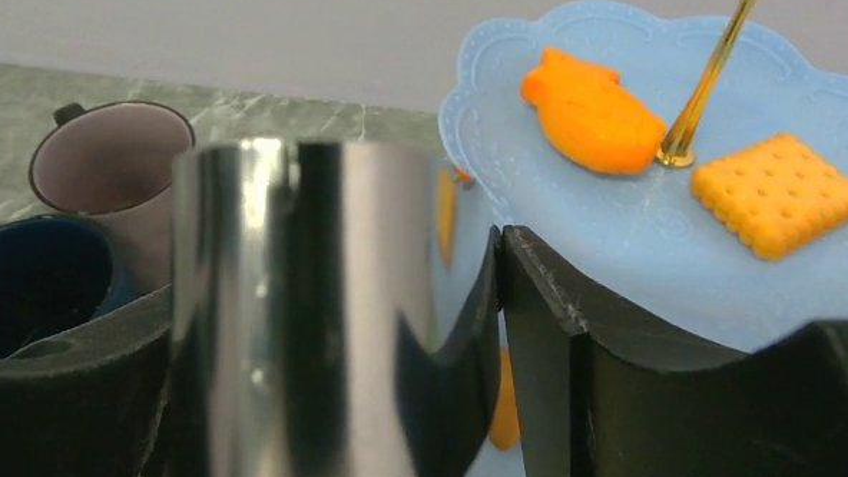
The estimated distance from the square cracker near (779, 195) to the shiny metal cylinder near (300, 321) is one hundred fifty-three millimetres.
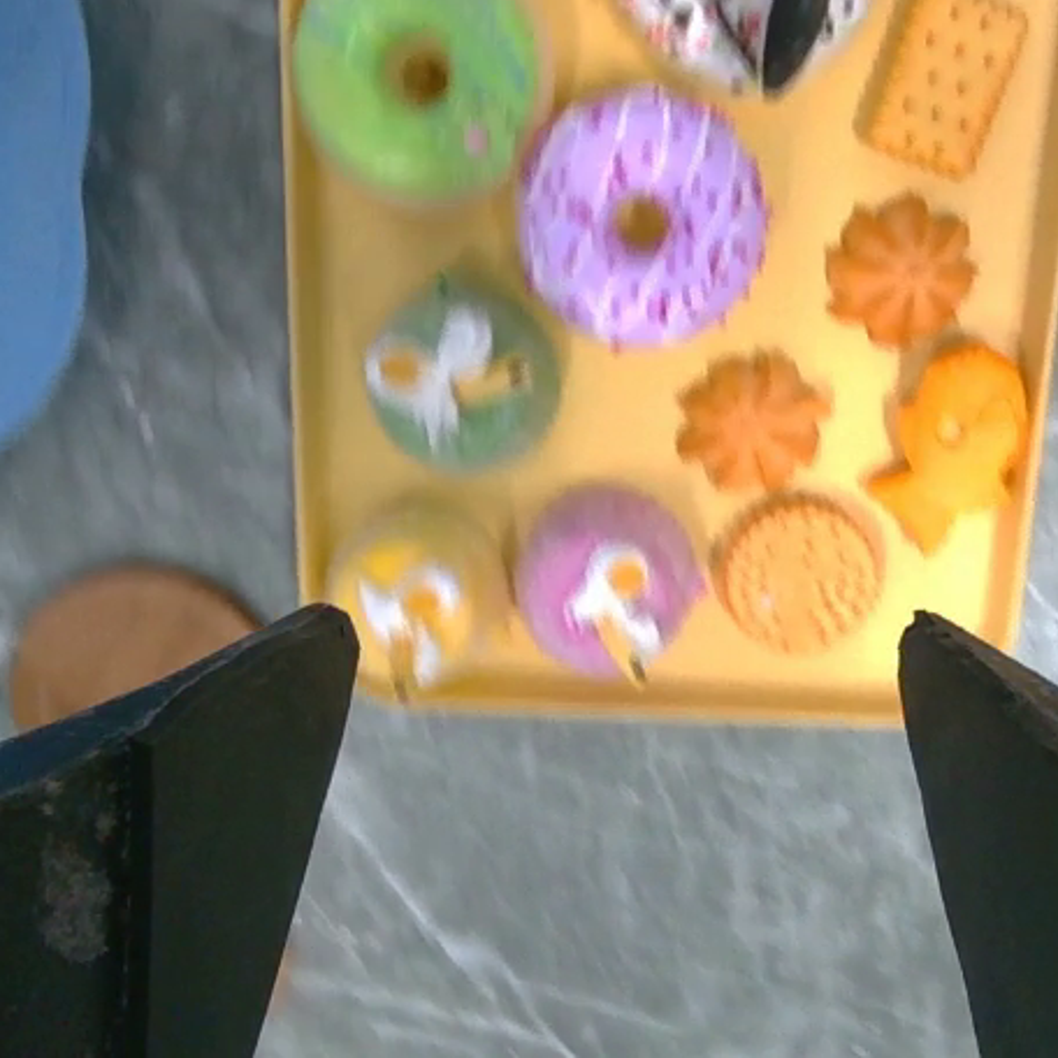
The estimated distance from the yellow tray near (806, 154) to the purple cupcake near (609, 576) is one hundred thirty-four millimetres.
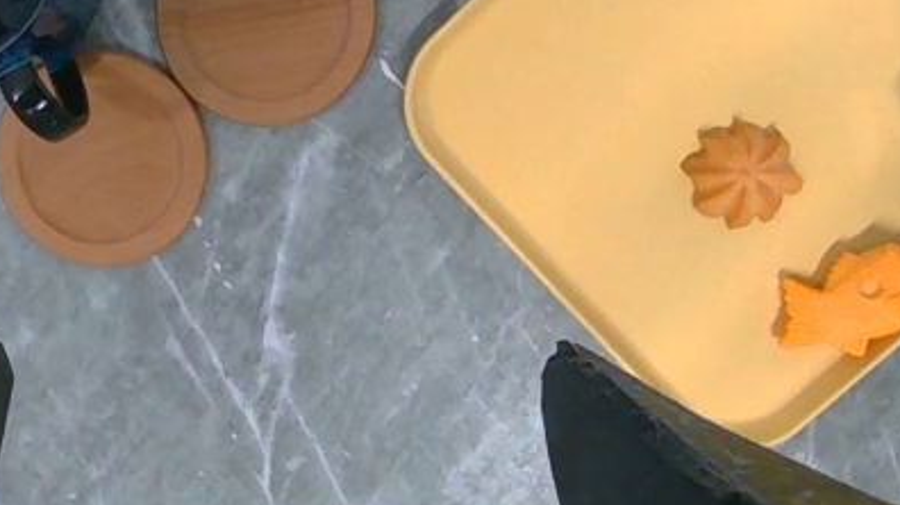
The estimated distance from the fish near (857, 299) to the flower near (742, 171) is sixty-eight millimetres.
